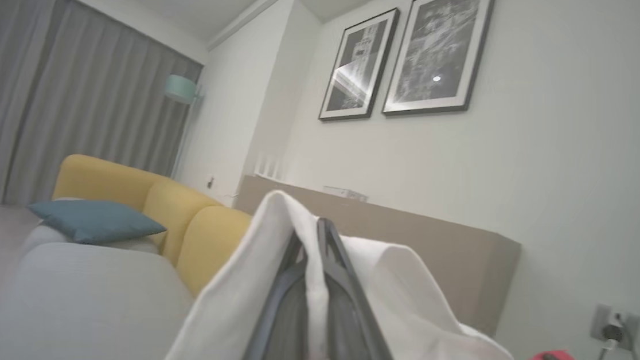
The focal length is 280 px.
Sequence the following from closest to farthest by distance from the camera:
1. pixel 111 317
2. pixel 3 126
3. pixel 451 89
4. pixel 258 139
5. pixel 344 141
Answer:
pixel 111 317 < pixel 451 89 < pixel 344 141 < pixel 258 139 < pixel 3 126

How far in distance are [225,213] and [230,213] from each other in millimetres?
27

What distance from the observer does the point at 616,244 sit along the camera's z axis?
716 mm

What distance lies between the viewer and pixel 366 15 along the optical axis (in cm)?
184.3

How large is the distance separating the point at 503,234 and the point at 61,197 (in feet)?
9.478

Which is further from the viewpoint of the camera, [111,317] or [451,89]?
[451,89]

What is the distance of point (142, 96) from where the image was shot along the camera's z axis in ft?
10.235

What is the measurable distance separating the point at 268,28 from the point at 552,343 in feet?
8.022

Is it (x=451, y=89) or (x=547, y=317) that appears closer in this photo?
(x=547, y=317)

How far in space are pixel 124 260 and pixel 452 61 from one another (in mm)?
1651

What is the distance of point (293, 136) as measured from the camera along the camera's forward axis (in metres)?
2.037

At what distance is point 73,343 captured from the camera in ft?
1.831

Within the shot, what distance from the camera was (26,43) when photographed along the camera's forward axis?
244.6cm

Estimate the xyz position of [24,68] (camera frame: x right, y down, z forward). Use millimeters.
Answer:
(-2724, -1043, 2451)

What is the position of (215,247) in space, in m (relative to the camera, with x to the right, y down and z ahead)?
(-0.431, 0.279, 1.129)

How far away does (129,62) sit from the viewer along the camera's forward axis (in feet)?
9.914

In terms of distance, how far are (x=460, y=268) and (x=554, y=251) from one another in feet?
1.075

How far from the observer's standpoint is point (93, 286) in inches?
32.71

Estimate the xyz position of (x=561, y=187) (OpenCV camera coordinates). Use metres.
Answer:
(0.742, 0.023, 0.853)

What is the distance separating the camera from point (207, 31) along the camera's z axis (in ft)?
10.765

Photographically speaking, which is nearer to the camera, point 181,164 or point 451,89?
point 451,89

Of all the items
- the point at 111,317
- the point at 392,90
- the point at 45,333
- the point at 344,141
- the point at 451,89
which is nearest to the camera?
the point at 45,333

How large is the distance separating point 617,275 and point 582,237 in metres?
0.124
